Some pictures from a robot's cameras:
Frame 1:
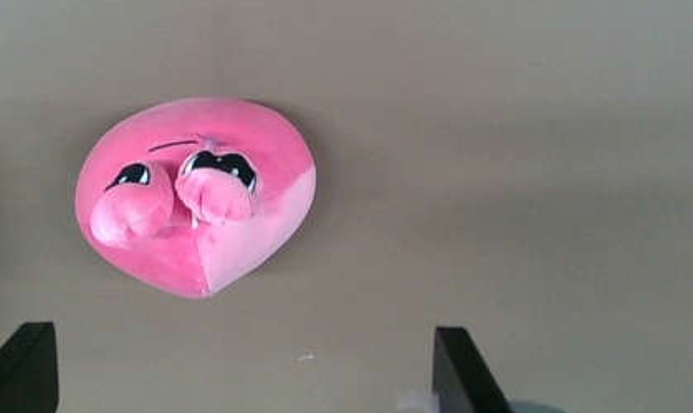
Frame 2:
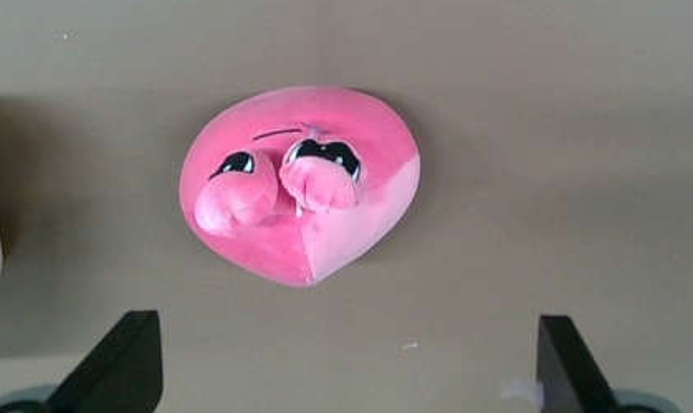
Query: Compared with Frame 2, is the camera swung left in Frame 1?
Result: No.
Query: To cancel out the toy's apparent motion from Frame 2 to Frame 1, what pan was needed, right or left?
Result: Left.
